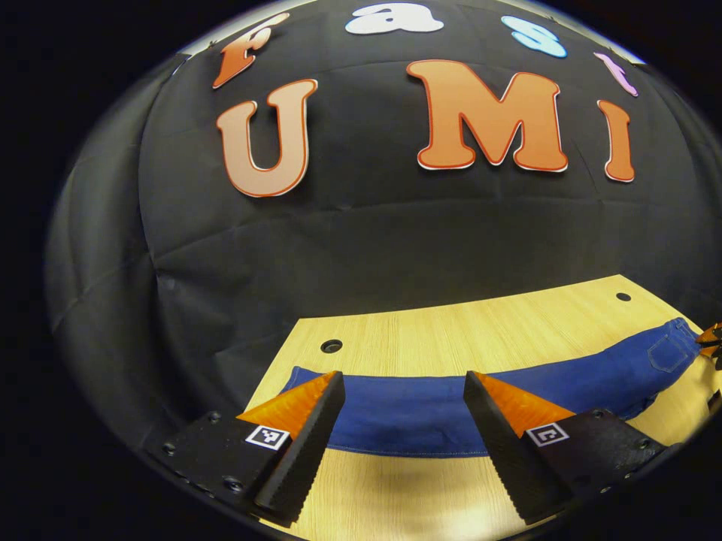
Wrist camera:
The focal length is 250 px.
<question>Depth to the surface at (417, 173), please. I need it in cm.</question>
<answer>45.0 cm</answer>
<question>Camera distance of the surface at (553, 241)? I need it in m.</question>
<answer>0.482 m</answer>
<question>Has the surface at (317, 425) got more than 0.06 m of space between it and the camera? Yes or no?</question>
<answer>Yes</answer>
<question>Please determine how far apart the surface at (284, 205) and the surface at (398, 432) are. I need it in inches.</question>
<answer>21.9 in</answer>
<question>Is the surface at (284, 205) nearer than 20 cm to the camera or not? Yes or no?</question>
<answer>No</answer>
